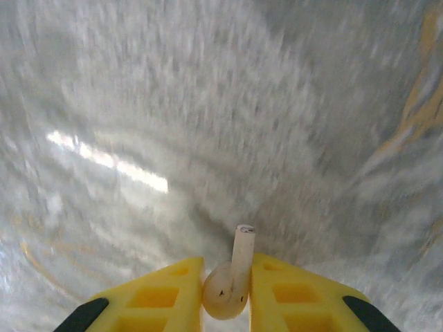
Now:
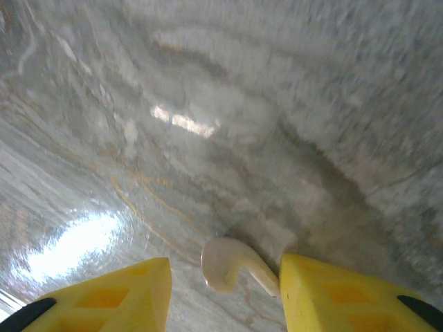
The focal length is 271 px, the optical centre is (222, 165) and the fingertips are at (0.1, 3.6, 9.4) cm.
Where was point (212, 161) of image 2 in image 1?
[137, 233]
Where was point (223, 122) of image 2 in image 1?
[150, 202]
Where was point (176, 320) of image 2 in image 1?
out of view
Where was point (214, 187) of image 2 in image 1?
[138, 254]
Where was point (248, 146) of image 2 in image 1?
[170, 223]
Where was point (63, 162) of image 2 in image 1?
out of view
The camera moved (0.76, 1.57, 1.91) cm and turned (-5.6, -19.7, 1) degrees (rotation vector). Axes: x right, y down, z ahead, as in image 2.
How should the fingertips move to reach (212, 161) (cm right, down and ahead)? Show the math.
Match in image 1: (137, 233)
Lens distortion: small
With the camera's turn undone = (137, 233) rotated by (5.6, 19.7, -1) degrees = (234, 203)
Parallax in y = 203 - 161 = 42 px
Pixels from centre = 203 - 165 = 38 px
Depth = (focal length * move down - pixels from centre * move ahead) / parallax = (271 * 1.57 - 38 * 1.91) / 42 = (425.47 - 72.58) / 42 = 352.89 / 42 = 8.4 cm
Right of the camera = (x - centre x) * depth / focal length = (212 - 222) * 8.4 / 271 = -0.3 cm
Down from the camera = (y - centre y) * depth / focal length = (161 - 165) * 8.4 / 271 = -0.1 cm
From the fingertips = (right, down, depth) - fingertips = (-0.3, -0.1, 8.4) - (0.1, 3.6, 9.4) = (-0.4, -3.7, -1.0) cm
Is that point where the fingertips would close? no
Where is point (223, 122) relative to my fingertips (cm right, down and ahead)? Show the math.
Match in image 1: (150, 202)
Lens distortion: small
With the camera's turn undone = (150, 202) rotated by (5.6, 19.7, -1) degrees = (246, 175)
Parallax in y = 175 - 122 = 53 px
Pixels from centre = 175 - 165 = 10 px
Depth = (focal length * move down - pixels from centre * move ahead) / parallax = (271 * 1.57 - 10 * 1.91) / 53 = (425.47 - 19.1) / 53 = 406.37 / 53 = 7.7 cm
Right of the camera = (x - centre x) * depth / focal length = (223 - 222) * 7.7 / 271 = 0.0 cm
Down from the camera = (y - centre y) * depth / focal length = (122 - 165) * 7.7 / 271 = -1.2 cm
From the fingertips = (right, down, depth) - fingertips = (0.0, -1.2, 7.7) - (0.1, 3.6, 9.4) = (-0.1, -4.8, -1.7) cm
Is that point where the fingertips would close? no
